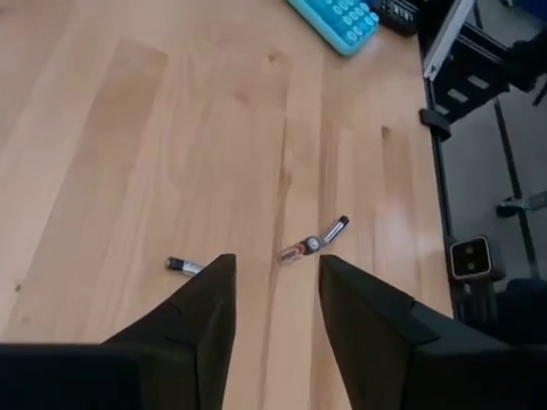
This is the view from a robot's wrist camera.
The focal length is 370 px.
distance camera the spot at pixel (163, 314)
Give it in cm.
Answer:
6.6 cm
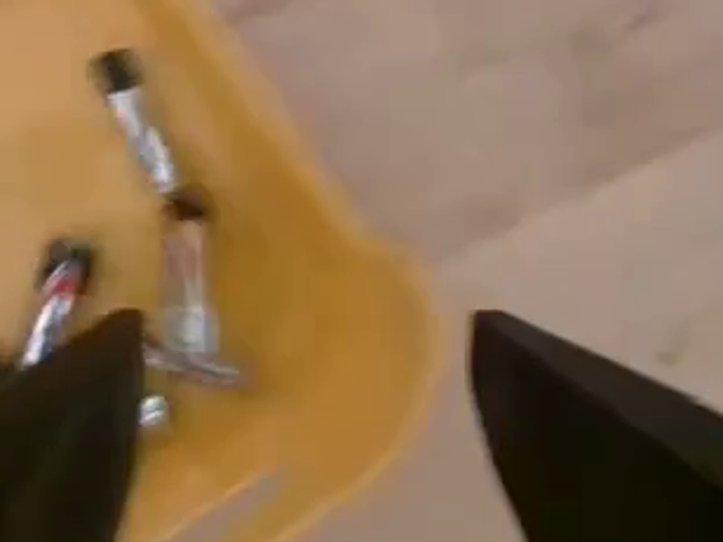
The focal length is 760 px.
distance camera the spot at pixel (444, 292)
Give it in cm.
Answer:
23.0 cm
